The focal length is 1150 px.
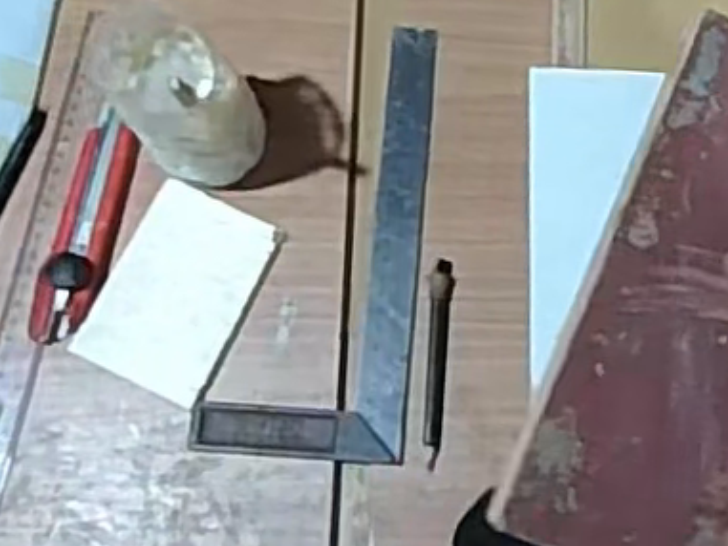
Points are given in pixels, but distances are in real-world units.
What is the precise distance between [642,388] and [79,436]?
0.34 meters

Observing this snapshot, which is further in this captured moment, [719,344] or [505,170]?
[505,170]

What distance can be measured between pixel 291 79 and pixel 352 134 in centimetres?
4.8

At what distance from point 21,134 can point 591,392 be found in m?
0.40

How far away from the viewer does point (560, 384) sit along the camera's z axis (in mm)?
426

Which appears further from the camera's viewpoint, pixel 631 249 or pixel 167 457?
pixel 167 457

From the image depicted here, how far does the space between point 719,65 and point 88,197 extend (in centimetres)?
37.3

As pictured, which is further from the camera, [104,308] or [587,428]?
[104,308]

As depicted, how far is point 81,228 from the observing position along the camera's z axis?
2.186ft

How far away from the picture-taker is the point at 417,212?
2.117 feet

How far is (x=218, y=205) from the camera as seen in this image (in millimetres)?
659

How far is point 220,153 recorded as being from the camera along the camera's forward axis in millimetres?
619

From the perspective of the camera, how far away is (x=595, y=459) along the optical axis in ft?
1.39

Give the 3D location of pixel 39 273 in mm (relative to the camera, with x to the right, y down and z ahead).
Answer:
(-181, 1, 670)

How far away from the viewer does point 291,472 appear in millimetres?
618

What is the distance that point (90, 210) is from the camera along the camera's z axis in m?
0.67

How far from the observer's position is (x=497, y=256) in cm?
63.1

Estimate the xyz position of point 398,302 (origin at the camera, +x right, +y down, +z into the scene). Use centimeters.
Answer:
(1.9, 1.6, 63.0)

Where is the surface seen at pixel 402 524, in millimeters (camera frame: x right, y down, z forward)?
(20, 132, 600)

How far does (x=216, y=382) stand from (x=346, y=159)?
146 millimetres

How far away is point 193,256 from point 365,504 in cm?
16.8
